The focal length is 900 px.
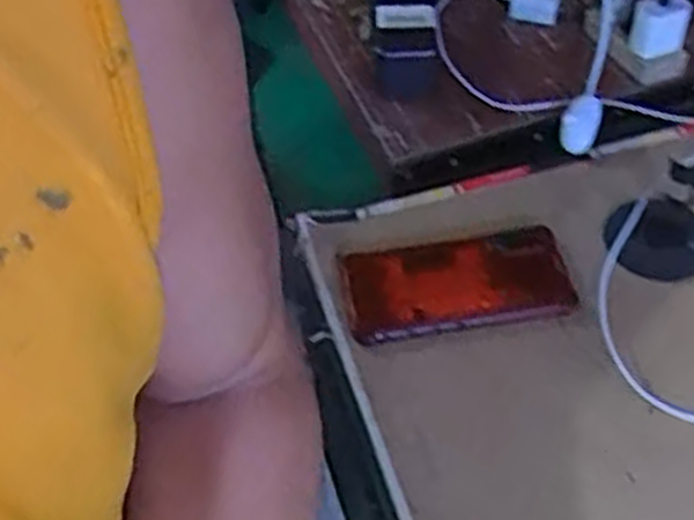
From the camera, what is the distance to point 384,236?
696 mm

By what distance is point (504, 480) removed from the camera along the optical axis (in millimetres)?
572

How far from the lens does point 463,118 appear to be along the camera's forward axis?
2.500 ft

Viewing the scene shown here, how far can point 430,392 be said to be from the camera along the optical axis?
60.9cm

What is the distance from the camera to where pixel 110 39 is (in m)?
0.217

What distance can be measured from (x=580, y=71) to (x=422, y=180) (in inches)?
7.23

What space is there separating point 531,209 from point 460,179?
64 millimetres

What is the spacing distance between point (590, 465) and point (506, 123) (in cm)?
30.3

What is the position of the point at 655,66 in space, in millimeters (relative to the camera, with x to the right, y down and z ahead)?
(265, -166, 761)

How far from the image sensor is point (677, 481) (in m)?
0.560

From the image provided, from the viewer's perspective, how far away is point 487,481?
57.1 centimetres

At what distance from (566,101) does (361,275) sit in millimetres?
239

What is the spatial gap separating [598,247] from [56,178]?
0.521 m

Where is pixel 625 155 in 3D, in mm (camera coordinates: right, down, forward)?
(227, -86, 725)

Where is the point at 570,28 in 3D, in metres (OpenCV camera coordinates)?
(0.206, -0.214, 0.820)

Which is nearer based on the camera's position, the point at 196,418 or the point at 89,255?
the point at 89,255

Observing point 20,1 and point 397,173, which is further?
point 397,173

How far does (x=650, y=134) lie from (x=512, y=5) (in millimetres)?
189

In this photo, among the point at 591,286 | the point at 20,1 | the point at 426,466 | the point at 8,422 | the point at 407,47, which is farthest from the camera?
the point at 407,47

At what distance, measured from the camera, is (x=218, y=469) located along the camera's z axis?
38.2 centimetres

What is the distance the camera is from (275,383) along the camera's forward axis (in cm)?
40.6

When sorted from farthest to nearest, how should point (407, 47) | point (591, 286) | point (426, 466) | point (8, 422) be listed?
point (407, 47) → point (591, 286) → point (426, 466) → point (8, 422)

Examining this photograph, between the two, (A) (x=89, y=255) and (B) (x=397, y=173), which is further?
(B) (x=397, y=173)
